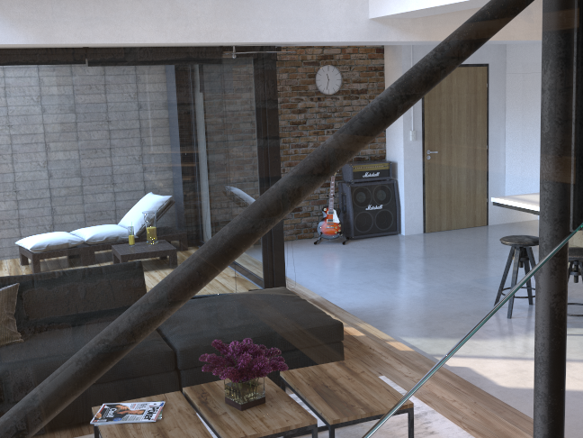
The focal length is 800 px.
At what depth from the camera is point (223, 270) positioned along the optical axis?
0.47 m

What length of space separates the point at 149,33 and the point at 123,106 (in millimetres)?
41

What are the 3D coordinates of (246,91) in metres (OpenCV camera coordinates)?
(-0.03, -0.07, 0.46)

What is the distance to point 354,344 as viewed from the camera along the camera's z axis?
0.51m

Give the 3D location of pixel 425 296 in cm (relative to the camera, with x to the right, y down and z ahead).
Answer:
(9, 5, 52)

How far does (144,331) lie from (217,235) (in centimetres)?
7

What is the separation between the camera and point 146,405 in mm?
464

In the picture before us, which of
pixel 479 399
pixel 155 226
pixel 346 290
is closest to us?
pixel 155 226

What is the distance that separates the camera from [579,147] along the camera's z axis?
0.55m

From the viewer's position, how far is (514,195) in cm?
54

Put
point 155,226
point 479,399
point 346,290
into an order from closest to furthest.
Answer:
point 155,226
point 346,290
point 479,399

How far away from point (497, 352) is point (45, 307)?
5.54m

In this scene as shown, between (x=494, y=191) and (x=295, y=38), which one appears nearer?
(x=295, y=38)

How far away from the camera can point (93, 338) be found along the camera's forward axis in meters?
0.45

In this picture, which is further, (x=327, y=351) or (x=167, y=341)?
(x=327, y=351)

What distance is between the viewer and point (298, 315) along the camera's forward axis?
1.61 feet

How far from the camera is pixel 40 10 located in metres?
0.41

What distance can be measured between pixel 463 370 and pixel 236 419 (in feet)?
16.7

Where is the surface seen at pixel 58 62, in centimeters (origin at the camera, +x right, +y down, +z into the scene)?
(-12, -8, 42)

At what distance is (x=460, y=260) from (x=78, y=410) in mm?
256

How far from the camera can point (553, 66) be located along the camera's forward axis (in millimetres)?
534

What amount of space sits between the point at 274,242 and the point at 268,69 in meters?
0.10
